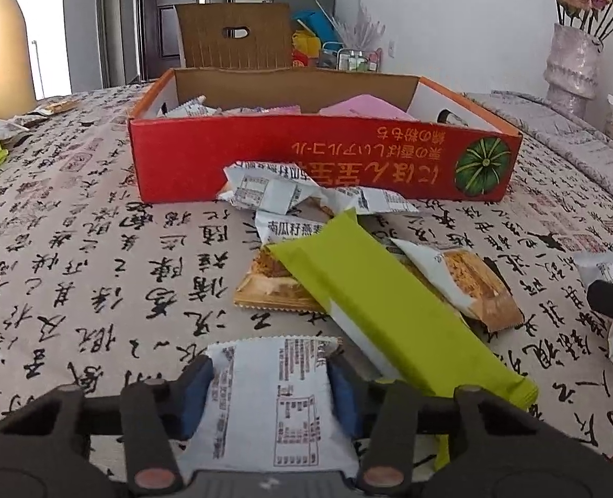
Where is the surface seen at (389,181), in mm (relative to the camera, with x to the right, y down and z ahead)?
(67, -54, 305)

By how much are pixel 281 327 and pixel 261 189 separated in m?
0.089

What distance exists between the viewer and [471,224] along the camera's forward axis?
298mm

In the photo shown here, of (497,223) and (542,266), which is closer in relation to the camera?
(542,266)

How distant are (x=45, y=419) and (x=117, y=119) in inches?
18.90

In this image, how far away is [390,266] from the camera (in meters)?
0.176

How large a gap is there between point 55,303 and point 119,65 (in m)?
3.951

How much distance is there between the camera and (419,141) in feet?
0.939

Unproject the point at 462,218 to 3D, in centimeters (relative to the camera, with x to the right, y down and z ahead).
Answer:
(12.9, -2.6, 30.5)

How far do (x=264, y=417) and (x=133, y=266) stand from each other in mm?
151

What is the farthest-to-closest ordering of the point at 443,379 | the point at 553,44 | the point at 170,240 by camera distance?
the point at 553,44, the point at 170,240, the point at 443,379

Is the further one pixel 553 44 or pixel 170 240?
pixel 553 44

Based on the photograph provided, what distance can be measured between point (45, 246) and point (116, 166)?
0.133 m

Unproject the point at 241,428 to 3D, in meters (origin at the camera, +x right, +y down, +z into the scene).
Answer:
(-0.019, 0.053, 0.107)

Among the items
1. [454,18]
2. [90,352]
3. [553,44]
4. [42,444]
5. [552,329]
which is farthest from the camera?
[454,18]

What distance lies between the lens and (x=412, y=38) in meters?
1.612

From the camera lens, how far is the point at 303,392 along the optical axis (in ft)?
0.384

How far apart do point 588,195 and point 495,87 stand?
89.3 centimetres

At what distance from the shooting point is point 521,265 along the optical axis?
0.845ft

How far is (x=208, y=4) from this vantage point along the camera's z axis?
3.448 ft

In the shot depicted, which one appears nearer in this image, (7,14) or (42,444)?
(42,444)

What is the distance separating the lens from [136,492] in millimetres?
50

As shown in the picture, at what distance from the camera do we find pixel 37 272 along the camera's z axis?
0.681 feet
